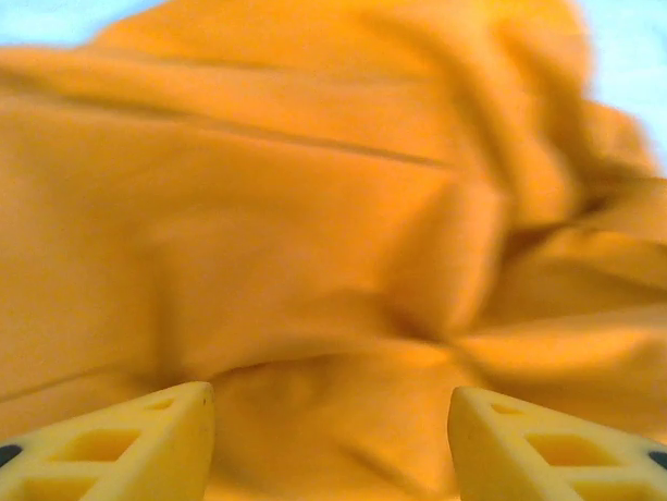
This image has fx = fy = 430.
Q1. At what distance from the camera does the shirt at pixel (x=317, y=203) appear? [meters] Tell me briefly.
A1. Its depth is about 0.181 m.

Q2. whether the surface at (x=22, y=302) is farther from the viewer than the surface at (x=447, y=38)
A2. No.

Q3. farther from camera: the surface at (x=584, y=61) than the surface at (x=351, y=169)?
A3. Yes.

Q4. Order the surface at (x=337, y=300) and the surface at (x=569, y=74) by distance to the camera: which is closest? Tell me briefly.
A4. That's the surface at (x=337, y=300).

